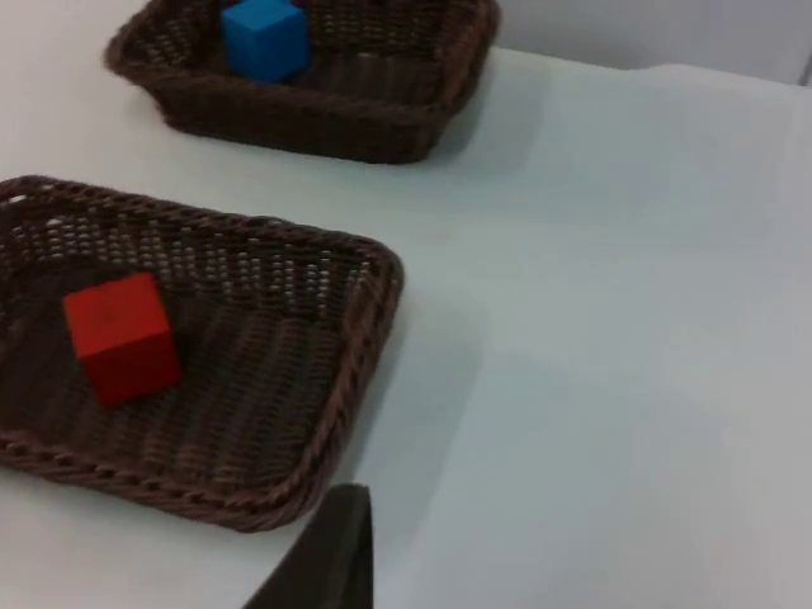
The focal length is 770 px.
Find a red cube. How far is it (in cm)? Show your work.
Position in the image: (121, 336)
Edges: (105, 285), (141, 394)
Span in the image = √((141 - 105)² + (394 - 285)²) = 115 px
Physical span ≈ 6.7 cm
Depth = focal length × physical span / span in the image = 770 × 6.7 / 115 = 44.9 cm
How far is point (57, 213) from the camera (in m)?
0.517
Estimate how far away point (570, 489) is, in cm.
42.8
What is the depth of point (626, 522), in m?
0.415
